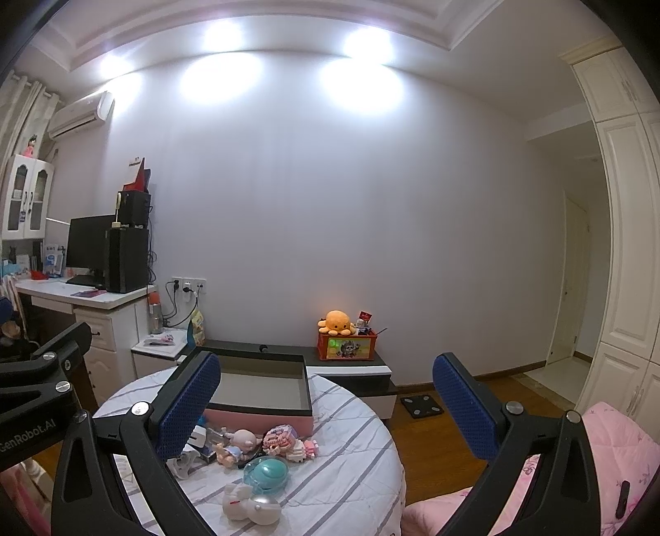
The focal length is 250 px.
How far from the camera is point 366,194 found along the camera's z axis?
1551 millimetres

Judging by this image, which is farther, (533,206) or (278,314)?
(533,206)

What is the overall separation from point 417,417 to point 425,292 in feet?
2.829

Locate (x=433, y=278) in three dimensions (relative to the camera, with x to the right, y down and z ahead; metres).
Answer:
(0.774, -0.027, 1.692)

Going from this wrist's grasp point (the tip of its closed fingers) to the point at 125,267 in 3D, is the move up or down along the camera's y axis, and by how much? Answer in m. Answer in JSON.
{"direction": "up", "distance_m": 0.122}

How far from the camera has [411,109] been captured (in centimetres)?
151.4

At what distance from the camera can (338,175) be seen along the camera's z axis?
4.956 ft

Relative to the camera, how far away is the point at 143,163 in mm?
1116

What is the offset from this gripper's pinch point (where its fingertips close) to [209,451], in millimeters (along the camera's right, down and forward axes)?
(-178, 222, 168)

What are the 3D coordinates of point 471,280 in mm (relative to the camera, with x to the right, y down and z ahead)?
(1141, -14, 1741)

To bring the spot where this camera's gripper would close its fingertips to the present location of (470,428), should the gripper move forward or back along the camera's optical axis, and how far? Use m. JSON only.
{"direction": "back", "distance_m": 0.060}

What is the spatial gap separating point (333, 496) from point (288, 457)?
0.094m

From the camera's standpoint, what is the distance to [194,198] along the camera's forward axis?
1399 mm

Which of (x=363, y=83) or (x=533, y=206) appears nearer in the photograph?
(x=363, y=83)

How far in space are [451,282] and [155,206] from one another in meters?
2.144

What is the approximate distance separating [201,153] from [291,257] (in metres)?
0.932

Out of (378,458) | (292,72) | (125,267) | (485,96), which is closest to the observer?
(378,458)

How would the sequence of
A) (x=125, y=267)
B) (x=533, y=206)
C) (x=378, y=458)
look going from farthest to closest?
(x=533, y=206) > (x=125, y=267) > (x=378, y=458)

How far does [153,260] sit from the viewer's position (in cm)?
140.7

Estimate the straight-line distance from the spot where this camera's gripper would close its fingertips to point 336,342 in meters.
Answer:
1.332

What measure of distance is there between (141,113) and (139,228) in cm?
101.7

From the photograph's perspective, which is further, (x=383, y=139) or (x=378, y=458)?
(x=383, y=139)

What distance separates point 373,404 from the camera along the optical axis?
132.1cm

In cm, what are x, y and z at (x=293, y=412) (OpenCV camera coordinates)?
(-5.1, 21.5, 38.2)

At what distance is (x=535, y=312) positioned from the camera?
1.909 meters

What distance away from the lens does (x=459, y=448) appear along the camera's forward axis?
1.096 meters

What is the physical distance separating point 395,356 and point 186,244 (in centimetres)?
160.8
